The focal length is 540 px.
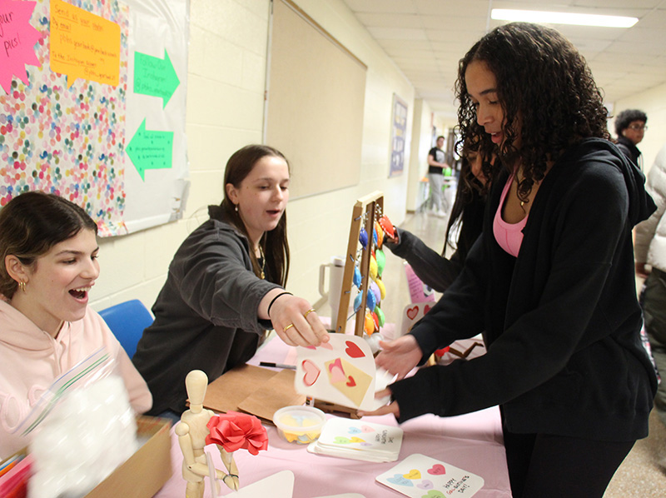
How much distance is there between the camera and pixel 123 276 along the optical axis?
2.01 metres

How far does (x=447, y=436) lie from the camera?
1252 millimetres

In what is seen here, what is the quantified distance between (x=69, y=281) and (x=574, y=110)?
115cm

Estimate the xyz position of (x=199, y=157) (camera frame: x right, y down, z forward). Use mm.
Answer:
(-620, -423, 2490)

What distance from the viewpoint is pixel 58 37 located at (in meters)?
1.54

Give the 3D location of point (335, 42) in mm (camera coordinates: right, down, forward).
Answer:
(17, -1725, 4473)

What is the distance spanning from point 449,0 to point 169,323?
400 centimetres

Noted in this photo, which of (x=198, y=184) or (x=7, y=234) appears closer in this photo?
(x=7, y=234)

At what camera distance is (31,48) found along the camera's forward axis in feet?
4.77

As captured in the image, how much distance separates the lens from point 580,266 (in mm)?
1008

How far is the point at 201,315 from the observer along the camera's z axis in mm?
1394

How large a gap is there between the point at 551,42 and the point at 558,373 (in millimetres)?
677

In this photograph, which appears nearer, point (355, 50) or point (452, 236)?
point (452, 236)

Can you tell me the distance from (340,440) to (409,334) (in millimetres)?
305

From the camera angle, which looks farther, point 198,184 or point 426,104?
point 426,104

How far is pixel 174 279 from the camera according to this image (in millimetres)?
1521

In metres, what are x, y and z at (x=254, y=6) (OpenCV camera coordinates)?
(-0.42, -1.29, 2.86)

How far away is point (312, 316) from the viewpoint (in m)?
1.05

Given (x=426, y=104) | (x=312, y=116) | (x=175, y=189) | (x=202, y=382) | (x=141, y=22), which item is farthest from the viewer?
(x=426, y=104)

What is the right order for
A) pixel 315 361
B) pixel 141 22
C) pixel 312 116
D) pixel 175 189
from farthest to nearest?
pixel 312 116
pixel 175 189
pixel 141 22
pixel 315 361

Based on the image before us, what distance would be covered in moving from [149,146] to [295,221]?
187 cm

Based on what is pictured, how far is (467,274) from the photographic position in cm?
146

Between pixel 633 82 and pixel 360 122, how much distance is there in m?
5.53
